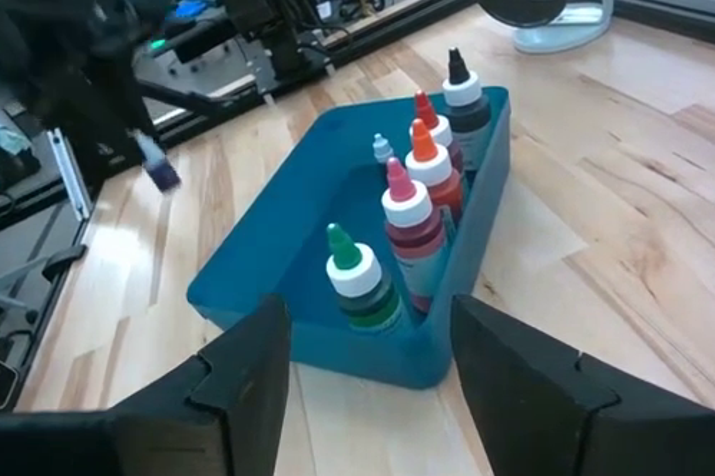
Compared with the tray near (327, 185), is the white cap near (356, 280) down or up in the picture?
Down.

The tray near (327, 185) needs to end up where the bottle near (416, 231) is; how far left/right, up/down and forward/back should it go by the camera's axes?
0.05 m to the right / 0.05 m down / 0.20 m back.

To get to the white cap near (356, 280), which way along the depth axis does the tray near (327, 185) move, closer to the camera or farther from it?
Closer.

